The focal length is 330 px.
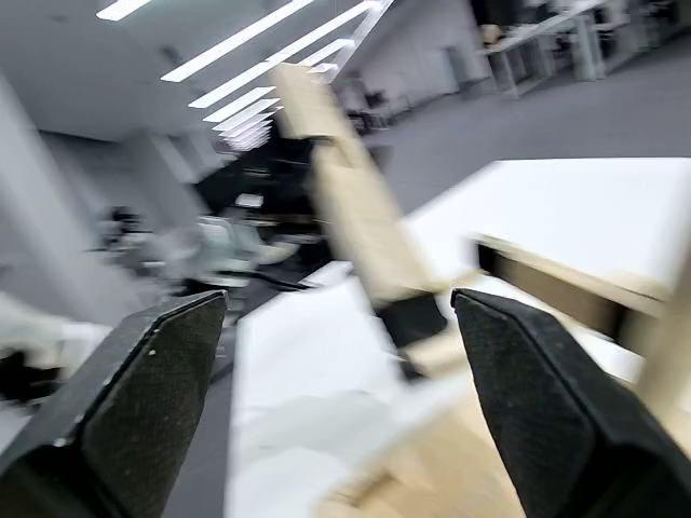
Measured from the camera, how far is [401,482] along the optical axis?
0.904ft

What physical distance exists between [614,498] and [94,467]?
8.0cm

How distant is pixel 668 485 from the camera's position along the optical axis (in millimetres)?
42

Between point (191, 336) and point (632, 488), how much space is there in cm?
8.5

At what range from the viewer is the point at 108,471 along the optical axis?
5.3cm

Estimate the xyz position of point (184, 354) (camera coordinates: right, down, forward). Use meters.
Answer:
(-0.036, 0.017, 0.074)

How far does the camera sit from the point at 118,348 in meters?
0.062

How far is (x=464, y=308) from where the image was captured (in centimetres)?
9.2

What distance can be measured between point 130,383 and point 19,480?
19 mm

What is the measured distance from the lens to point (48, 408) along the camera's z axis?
2.09 inches

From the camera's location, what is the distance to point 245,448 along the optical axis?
43.2cm

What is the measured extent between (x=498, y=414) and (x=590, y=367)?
0.083 feet

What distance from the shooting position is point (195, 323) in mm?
79

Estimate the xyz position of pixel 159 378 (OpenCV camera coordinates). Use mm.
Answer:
(-36, 20, 65)

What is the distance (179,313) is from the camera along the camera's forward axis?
0.074 metres

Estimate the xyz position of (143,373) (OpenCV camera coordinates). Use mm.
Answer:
(-37, 18, 61)
